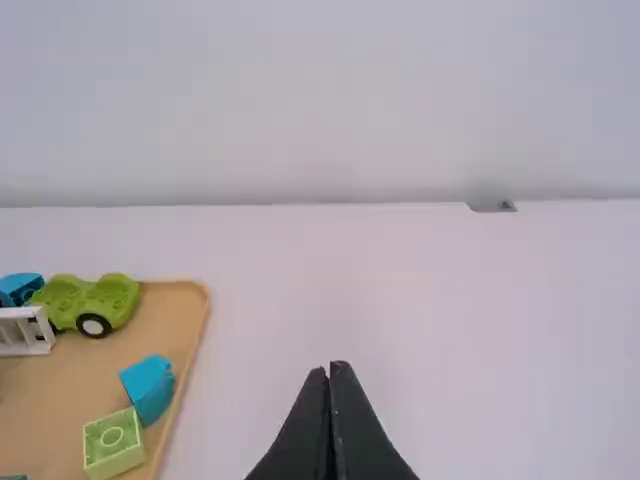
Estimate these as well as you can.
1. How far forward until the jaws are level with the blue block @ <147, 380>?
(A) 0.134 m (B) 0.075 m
A
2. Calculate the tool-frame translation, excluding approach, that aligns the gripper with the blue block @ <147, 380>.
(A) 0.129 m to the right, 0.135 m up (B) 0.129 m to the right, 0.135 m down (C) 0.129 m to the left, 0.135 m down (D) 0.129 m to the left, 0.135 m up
C
